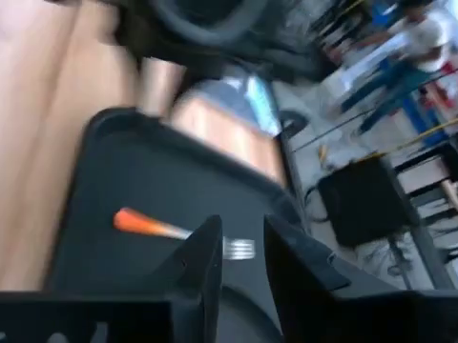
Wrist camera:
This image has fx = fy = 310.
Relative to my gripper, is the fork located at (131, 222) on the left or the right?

left

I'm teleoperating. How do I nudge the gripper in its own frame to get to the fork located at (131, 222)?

96mm to the left, 95mm down, 170mm forward

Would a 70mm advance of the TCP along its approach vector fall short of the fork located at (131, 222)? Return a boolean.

true

